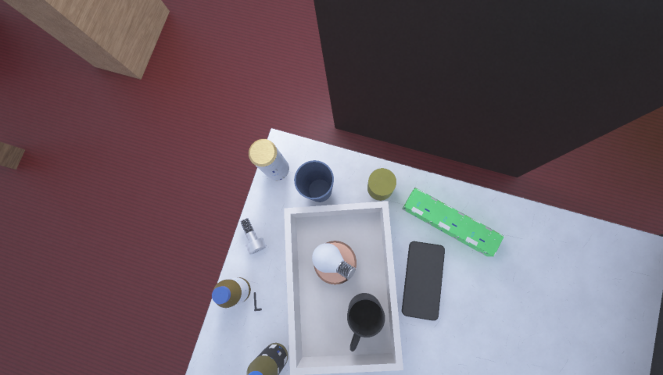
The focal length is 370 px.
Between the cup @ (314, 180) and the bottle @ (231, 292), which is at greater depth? The cup is deeper.
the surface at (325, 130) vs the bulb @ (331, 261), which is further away The surface at (325, 130) is deeper.
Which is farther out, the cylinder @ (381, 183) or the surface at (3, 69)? The surface at (3, 69) is farther.
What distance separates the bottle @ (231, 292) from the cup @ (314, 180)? Approximately 11.0 inches.
